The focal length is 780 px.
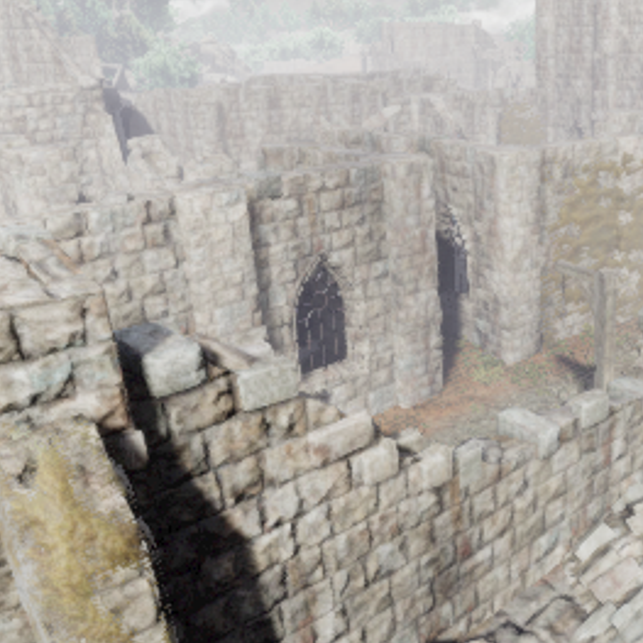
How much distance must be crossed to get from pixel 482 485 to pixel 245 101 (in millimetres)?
34659

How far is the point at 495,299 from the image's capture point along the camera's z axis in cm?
2199

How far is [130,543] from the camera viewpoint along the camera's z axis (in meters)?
5.67

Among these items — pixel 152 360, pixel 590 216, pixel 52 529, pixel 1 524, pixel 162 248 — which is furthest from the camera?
pixel 590 216

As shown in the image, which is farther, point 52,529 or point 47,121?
point 47,121

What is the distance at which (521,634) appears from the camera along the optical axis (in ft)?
31.5

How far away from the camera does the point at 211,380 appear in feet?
22.9

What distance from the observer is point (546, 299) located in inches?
888

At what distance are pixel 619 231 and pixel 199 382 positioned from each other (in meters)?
19.4

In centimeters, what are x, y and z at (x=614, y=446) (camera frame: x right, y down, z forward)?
(426, 181, 1071)

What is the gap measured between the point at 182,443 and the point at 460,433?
1262 centimetres

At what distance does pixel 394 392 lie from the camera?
20551mm

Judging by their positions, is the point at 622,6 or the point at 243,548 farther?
the point at 622,6

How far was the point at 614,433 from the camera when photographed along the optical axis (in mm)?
10628

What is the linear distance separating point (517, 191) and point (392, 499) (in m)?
14.1

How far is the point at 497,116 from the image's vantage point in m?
43.5

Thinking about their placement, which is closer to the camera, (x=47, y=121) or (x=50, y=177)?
(x=50, y=177)

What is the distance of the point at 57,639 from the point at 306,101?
3914cm

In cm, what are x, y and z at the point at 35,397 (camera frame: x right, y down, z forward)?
(-189, 52, 601)

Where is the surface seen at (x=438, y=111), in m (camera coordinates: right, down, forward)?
(6.19, -10.78, 39.49)

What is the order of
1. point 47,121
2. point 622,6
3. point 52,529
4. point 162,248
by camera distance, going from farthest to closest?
point 622,6 > point 47,121 > point 162,248 > point 52,529

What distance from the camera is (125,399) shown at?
20.8ft

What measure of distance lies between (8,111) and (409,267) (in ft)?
68.3
